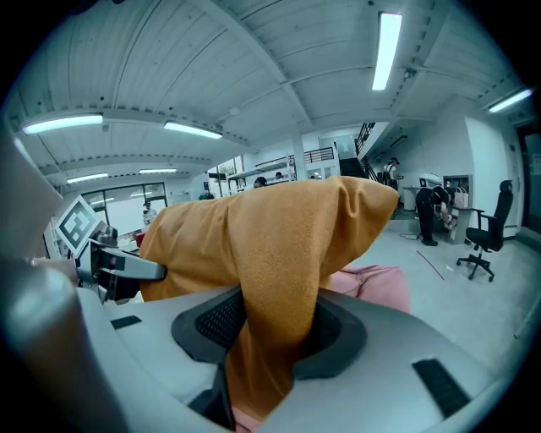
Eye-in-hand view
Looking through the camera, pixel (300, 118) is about 2.5 m away.
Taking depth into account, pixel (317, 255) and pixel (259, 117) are 3.2 m apart.
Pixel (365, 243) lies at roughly 0.1 m from the camera.
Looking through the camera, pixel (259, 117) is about 2.3 m away.
